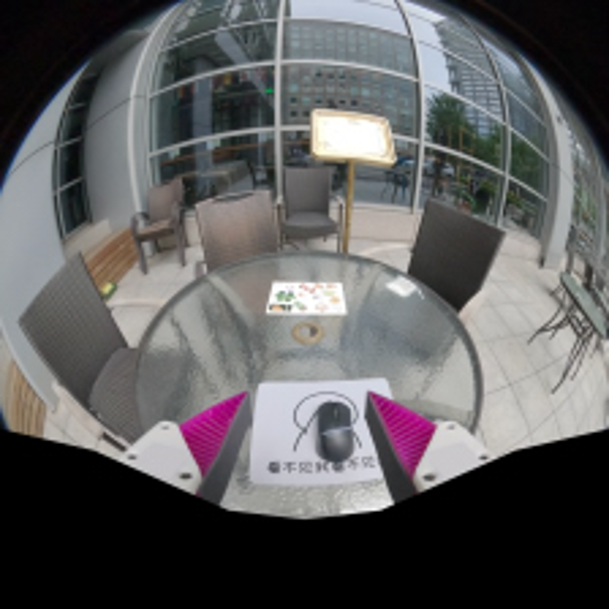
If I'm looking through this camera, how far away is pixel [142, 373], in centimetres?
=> The camera is 45.7 centimetres from pixel [142, 373].
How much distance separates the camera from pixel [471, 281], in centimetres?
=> 104.7 centimetres or so.
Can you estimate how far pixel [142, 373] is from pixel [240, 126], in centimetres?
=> ~297.7 centimetres
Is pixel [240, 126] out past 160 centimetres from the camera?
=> Yes
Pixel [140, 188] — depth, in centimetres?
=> That's 222.7 centimetres.
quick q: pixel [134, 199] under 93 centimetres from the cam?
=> No
